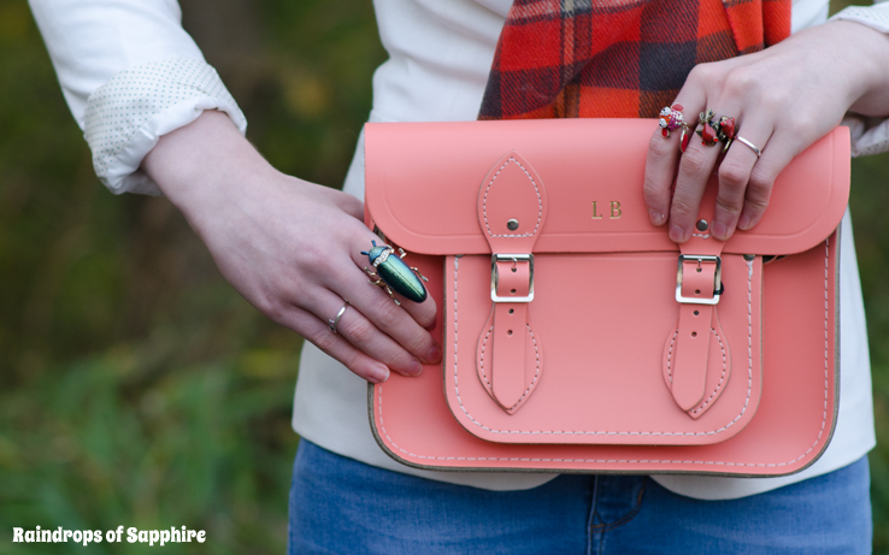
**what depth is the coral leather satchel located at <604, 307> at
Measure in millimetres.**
621 millimetres

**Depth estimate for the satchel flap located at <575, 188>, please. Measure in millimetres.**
622 millimetres

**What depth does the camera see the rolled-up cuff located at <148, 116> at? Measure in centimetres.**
61.8 centimetres

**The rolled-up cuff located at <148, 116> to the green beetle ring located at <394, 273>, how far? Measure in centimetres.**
17.1 centimetres

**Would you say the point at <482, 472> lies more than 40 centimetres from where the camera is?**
Yep

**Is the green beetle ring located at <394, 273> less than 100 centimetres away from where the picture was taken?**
Yep

